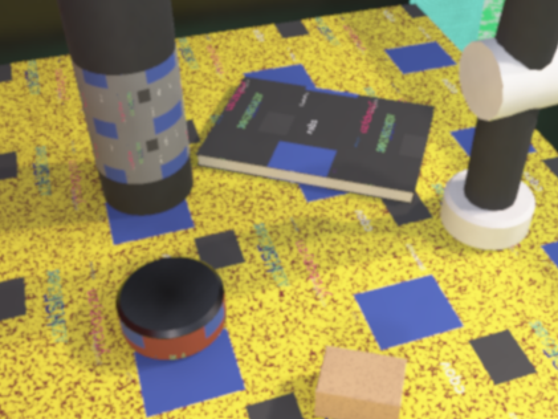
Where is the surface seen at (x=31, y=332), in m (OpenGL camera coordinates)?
(-0.198, -0.098, -0.606)

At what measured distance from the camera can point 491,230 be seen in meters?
0.64

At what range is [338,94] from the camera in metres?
0.82

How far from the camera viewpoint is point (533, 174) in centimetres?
73.7

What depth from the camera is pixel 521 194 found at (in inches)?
26.07

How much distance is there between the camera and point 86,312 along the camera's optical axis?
2.032 feet

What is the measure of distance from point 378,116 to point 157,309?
1.137ft

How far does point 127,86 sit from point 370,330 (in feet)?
0.92

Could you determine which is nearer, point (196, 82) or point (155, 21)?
point (155, 21)

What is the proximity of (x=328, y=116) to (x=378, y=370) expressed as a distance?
34.3 centimetres

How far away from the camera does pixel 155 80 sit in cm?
61.5

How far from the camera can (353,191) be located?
28.39 inches

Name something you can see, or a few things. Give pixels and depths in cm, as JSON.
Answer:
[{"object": "can", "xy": [171, 308], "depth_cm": 57.4}, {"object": "box", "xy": [361, 387], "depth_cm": 51.9}, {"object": "book", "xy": [321, 138], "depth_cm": 76.3}, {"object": "bottle", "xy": [122, 48], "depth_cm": 58.4}]

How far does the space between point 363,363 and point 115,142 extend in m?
0.29

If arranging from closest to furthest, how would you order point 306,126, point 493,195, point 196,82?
point 493,195 < point 306,126 < point 196,82

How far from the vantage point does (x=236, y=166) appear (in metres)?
0.74

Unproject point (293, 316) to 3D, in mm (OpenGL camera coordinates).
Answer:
(12, -88, -610)

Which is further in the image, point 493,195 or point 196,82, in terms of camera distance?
point 196,82
